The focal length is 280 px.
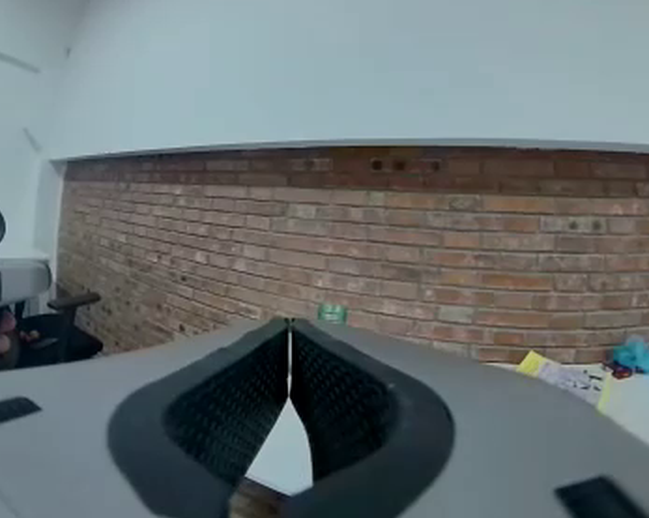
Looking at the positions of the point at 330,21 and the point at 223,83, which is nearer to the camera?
the point at 330,21

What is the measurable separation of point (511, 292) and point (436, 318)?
24.8cm

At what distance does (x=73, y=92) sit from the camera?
1.315 meters

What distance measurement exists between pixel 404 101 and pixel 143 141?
45.59 inches

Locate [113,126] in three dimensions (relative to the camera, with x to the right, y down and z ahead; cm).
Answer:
(-114.4, -66.5, 115.3)

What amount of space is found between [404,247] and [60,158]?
86.42 inches

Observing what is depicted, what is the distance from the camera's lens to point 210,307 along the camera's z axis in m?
1.194

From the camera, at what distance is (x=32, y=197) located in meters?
1.453

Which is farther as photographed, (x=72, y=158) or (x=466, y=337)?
(x=72, y=158)

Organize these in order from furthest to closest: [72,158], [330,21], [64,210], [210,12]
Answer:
[64,210] > [72,158] > [210,12] > [330,21]

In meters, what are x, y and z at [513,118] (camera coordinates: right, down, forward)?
(0.537, -0.354, 0.648)

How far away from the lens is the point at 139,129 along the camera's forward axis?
108.5 centimetres

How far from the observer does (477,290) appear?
869mm

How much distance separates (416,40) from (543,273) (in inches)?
32.68

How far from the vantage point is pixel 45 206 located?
5.099 ft

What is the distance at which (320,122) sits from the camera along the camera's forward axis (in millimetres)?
817

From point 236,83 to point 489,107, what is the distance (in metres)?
0.881

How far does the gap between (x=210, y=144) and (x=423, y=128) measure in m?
0.768

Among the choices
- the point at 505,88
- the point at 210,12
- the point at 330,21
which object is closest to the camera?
the point at 505,88

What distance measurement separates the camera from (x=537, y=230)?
31.17 inches

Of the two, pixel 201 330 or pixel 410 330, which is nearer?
pixel 410 330

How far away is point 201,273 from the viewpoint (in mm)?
1197

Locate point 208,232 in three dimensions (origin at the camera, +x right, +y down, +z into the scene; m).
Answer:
(-0.503, -0.100, 1.167)
